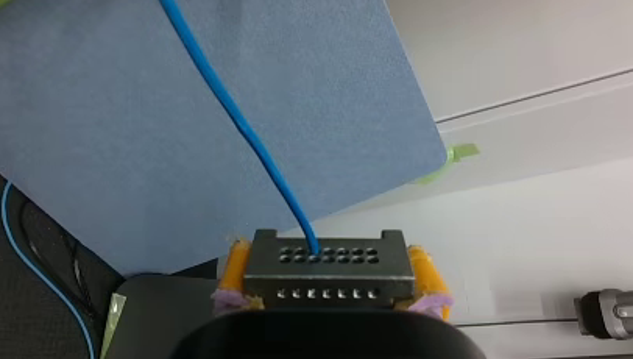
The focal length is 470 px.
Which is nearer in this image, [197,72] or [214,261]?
[197,72]

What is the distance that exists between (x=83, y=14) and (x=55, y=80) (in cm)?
11.3

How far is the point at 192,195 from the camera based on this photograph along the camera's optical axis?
2.587 feet

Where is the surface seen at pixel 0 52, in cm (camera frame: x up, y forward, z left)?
(17.0, 63.8, 42.2)

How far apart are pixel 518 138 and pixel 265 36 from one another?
0.422 meters

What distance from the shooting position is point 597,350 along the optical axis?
73.1 centimetres

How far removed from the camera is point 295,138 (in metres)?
0.717

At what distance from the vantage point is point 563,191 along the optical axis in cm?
81.8

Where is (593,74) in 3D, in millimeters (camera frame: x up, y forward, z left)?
(143, 638, -375)

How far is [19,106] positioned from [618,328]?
0.919 metres

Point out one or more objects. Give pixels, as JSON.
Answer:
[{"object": "blue cable", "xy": [236, 117]}, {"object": "dark connector", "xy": [326, 256]}]

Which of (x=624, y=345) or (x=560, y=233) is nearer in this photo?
(x=624, y=345)

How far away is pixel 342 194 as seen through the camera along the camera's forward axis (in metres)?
0.779

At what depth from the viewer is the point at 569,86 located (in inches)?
25.63

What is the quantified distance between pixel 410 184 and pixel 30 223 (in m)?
0.664

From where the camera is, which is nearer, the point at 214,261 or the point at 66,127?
the point at 66,127

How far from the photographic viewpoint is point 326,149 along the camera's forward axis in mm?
727

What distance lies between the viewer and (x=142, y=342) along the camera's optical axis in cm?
84.1
